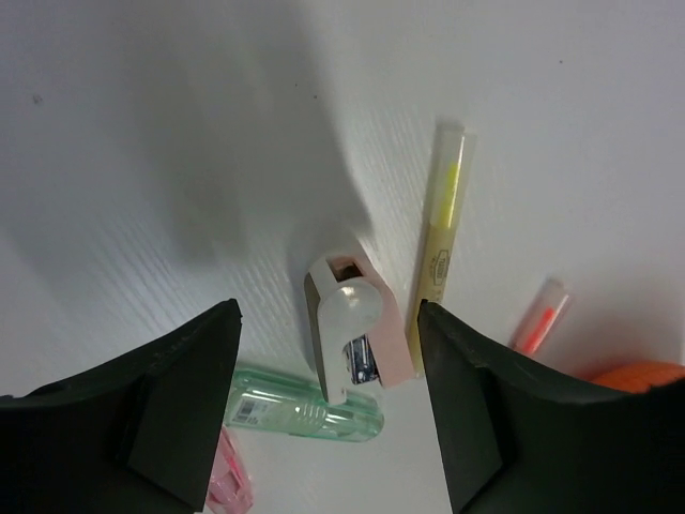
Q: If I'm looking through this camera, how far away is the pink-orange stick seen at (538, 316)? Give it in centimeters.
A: 22.5 centimeters
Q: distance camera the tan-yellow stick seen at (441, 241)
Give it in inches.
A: 7.3 inches
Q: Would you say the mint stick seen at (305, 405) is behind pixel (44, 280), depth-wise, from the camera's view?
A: yes
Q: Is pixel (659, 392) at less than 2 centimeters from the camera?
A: no
